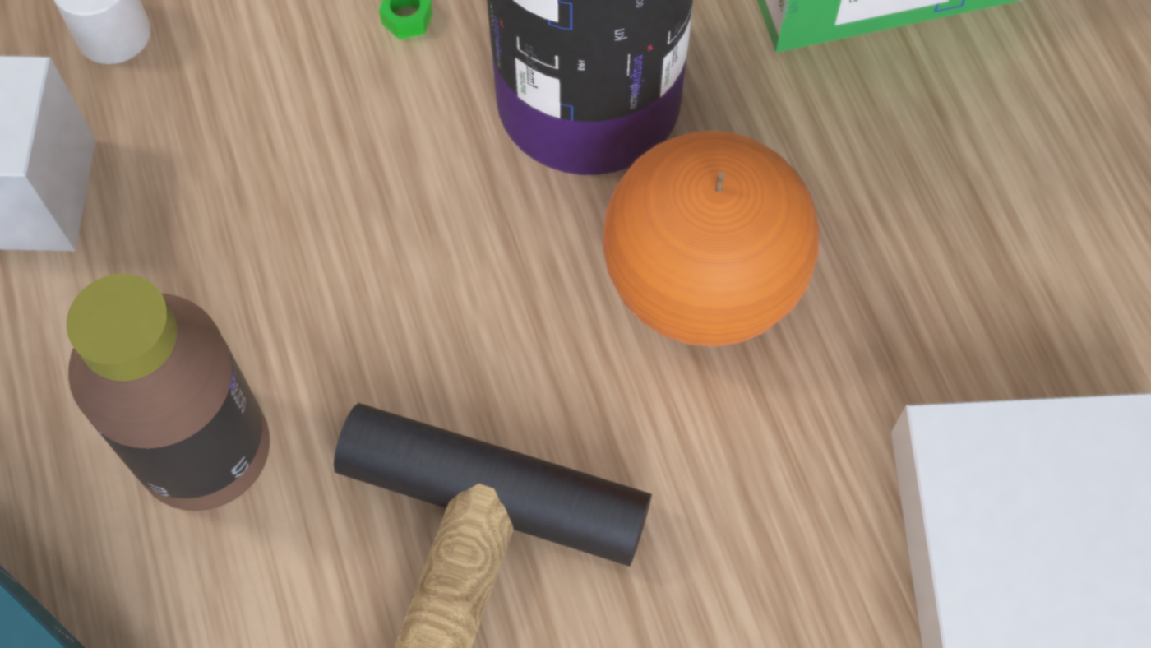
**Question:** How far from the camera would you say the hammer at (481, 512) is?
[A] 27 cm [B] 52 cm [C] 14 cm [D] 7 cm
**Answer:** [B]

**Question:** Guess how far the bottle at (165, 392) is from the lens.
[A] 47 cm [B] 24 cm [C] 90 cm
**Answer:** [A]

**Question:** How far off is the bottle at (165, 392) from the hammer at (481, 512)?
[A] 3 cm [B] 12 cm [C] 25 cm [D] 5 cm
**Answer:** [B]

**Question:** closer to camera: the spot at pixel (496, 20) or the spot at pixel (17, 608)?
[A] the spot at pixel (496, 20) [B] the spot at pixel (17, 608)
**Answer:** [B]

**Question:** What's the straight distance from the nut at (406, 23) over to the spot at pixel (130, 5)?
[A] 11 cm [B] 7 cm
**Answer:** [A]

